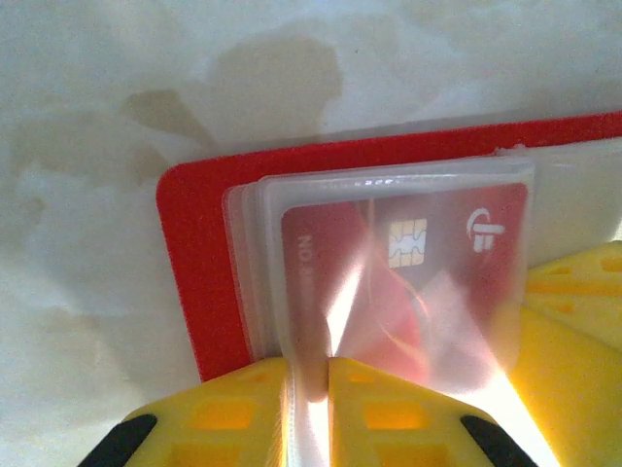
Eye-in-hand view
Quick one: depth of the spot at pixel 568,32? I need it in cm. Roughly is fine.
around 9 cm
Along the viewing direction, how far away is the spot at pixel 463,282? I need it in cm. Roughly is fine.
around 9 cm
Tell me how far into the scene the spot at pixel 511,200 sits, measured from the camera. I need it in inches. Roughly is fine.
around 3 in
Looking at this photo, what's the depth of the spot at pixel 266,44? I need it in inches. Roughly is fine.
around 3 in
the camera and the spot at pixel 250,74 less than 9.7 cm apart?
yes
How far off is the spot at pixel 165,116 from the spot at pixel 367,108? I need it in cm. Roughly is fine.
around 4 cm
